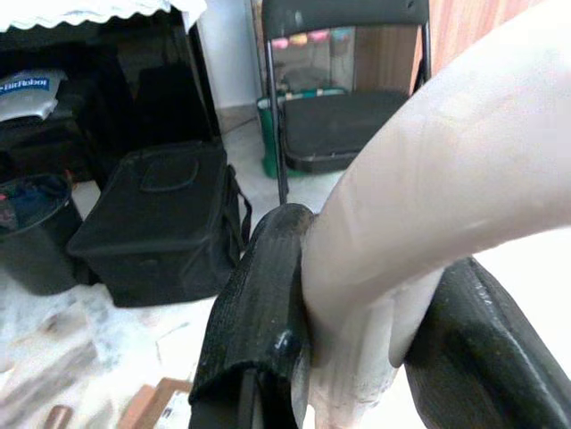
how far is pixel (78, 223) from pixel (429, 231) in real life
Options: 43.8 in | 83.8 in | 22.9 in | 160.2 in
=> 43.8 in
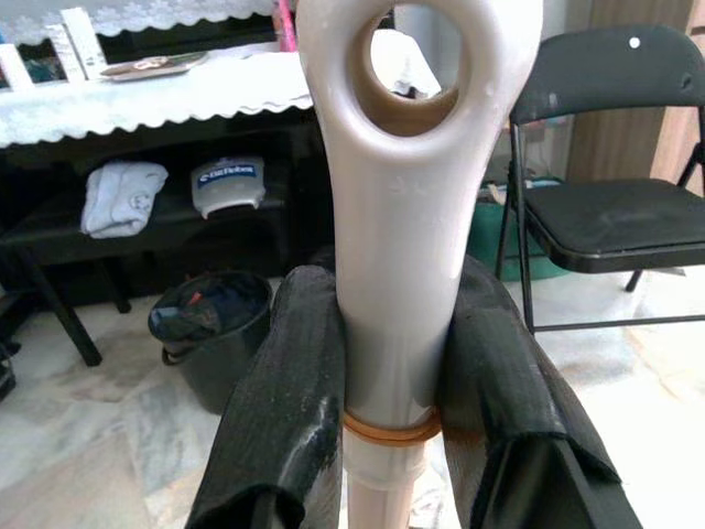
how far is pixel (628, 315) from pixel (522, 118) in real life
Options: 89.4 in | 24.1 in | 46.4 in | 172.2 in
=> 24.1 in
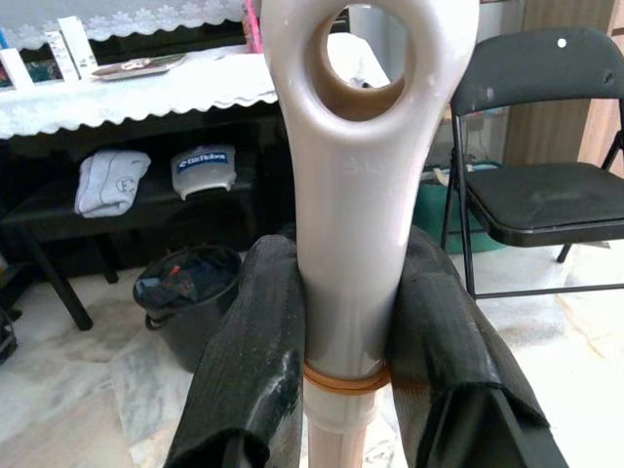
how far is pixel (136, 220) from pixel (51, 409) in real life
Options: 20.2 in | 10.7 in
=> 20.2 in
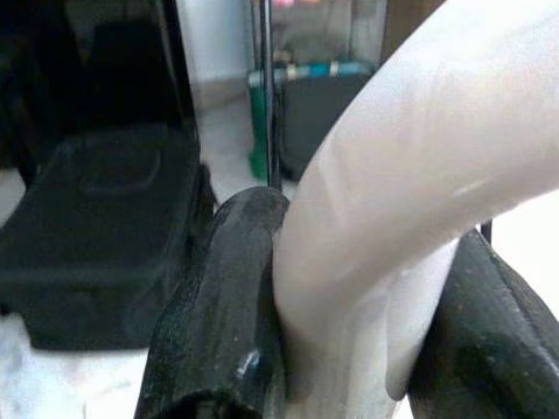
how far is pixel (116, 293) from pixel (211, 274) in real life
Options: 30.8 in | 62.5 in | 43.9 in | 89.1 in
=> 30.8 in
